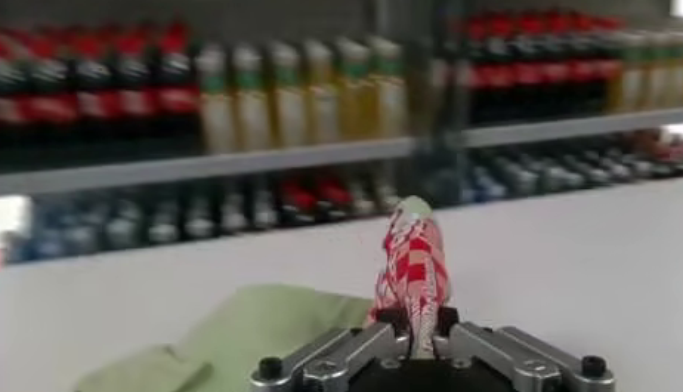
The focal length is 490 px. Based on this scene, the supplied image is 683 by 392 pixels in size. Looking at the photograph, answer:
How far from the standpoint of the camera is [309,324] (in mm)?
379

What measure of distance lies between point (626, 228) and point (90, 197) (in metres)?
1.13

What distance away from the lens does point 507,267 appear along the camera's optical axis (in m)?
0.45

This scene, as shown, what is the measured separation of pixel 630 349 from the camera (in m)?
0.34

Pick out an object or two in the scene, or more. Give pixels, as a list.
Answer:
- red-and-white fabric (411,264)

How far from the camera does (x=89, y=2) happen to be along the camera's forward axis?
1196 millimetres

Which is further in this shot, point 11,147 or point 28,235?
point 28,235

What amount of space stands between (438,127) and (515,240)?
0.54 m

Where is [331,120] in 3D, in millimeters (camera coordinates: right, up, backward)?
(-18, 160, -1049)

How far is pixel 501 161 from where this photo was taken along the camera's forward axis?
1.28m

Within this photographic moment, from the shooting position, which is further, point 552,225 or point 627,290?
point 552,225

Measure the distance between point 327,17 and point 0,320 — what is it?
108.2cm

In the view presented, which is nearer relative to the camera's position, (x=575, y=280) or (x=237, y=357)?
(x=237, y=357)

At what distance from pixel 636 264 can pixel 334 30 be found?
3.470 feet

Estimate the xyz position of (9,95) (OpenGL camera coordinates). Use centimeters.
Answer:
(-59.4, 18.1, -93.1)

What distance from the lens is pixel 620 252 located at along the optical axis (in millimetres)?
455

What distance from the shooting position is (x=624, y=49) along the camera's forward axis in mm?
1126

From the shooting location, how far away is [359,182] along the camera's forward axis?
1257 millimetres
